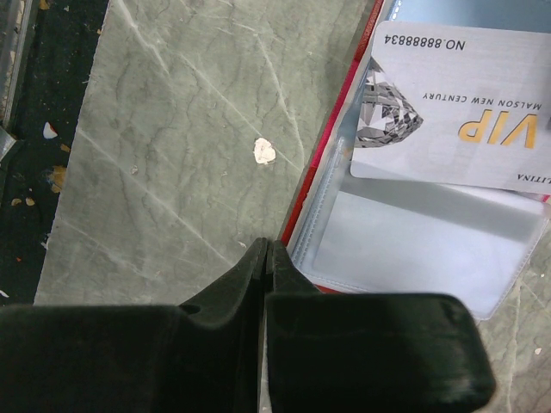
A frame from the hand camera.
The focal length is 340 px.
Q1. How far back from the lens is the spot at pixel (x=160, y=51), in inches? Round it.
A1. 5 inches

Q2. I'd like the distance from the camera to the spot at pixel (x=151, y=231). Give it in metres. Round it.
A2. 0.15 metres

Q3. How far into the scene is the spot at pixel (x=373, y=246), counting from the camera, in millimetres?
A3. 139 millimetres

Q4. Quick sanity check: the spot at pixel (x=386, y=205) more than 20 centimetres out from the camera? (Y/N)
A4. N

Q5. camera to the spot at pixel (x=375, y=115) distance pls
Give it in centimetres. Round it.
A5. 12 centimetres

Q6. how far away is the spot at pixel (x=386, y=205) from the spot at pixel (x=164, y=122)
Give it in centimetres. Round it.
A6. 9 centimetres

